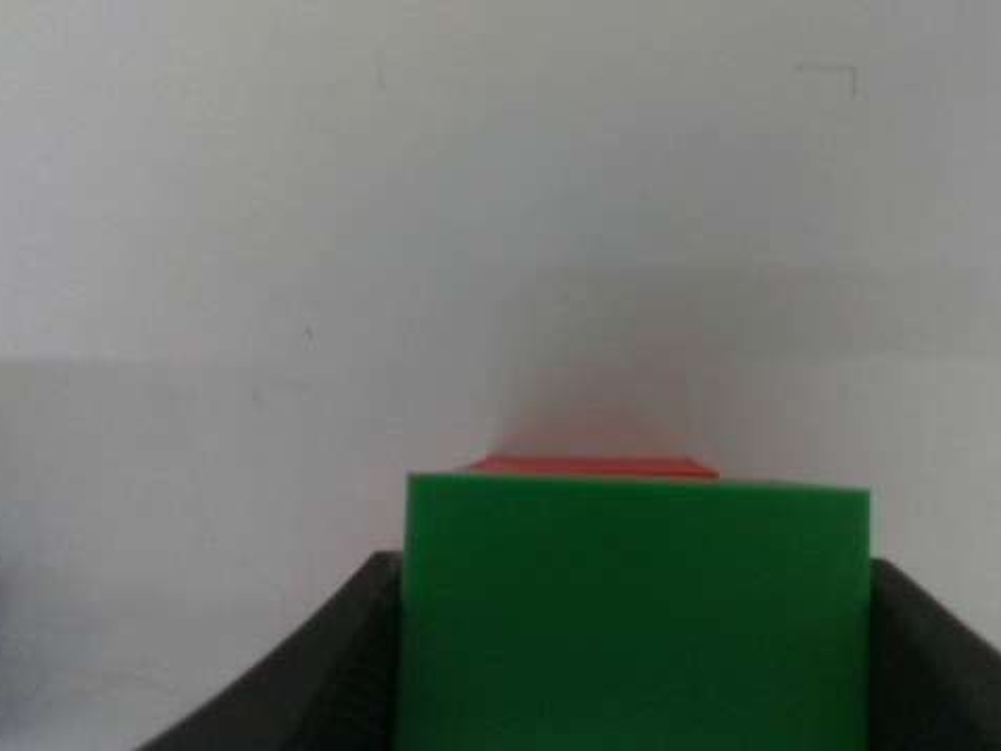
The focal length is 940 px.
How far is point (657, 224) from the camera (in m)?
0.22
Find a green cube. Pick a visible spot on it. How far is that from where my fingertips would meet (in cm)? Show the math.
Where the fingertips would meet: at (613, 634), depth ≈ 11.9 cm
Green cube: at (637, 612), depth ≈ 10.0 cm
Ahead = object depth − fingertip depth = 10.0 − 11.9 = -1.9 cm
Right of the fingertips ≈ 0.1 cm
Down from the fingertips ≈ -0.7 cm
Distance = √(ahead² + right² + down²) = √((-1.9)² + 0.1² + (-0.7)²) = 2.0 cm
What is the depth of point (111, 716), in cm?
21.6
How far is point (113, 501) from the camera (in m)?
0.22
